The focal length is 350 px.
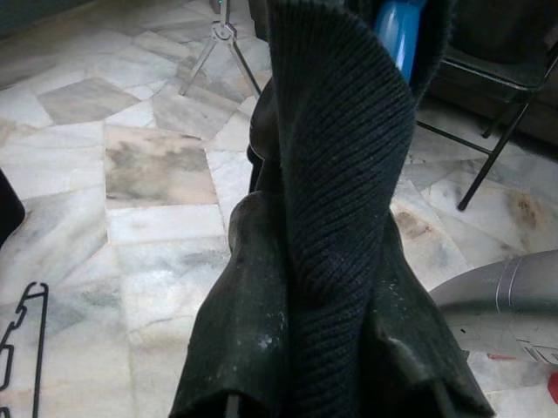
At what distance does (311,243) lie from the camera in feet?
0.19

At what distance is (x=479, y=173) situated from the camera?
106.7 cm

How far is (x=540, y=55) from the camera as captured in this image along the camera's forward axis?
90.7cm

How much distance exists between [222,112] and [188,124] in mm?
133

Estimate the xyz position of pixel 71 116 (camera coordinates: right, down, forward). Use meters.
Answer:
(-0.704, -0.319, 1.139)

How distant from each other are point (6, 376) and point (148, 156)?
642 millimetres

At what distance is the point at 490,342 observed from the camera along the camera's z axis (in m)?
0.34

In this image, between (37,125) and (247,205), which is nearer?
(247,205)

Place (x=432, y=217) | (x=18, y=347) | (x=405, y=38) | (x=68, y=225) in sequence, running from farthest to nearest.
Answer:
(x=432, y=217) → (x=68, y=225) → (x=18, y=347) → (x=405, y=38)

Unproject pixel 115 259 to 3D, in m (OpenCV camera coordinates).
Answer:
(-0.415, 0.117, 0.855)

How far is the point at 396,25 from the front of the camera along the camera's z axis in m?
0.06

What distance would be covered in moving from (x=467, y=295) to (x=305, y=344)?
1.157 feet

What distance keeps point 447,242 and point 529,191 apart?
1.444ft

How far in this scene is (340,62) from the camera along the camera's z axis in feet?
0.18

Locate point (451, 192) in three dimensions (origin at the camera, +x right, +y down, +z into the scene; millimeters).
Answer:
(554, -65, 1152)

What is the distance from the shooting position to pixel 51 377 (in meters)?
0.69

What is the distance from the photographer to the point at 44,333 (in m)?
0.74

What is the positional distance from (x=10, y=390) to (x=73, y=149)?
66.9 centimetres

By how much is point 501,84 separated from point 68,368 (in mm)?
1164

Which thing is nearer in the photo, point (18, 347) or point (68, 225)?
point (18, 347)

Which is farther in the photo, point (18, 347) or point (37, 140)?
point (37, 140)

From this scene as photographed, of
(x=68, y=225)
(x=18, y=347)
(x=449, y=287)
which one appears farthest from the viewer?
(x=68, y=225)

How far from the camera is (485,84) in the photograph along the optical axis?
0.86 meters
